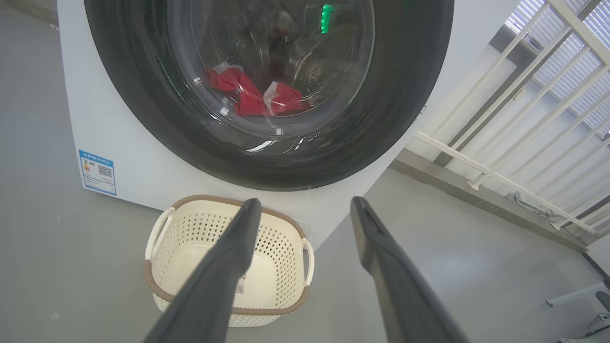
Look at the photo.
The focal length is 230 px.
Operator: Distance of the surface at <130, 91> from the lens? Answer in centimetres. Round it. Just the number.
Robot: 35
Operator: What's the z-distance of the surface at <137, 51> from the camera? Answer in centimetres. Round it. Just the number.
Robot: 33
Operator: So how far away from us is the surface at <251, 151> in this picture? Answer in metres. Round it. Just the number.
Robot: 0.43
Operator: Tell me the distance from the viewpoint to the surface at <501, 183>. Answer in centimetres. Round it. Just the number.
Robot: 176
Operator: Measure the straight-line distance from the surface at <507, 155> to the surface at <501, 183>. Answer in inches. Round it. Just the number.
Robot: 12
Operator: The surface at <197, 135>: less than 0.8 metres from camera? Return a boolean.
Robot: true
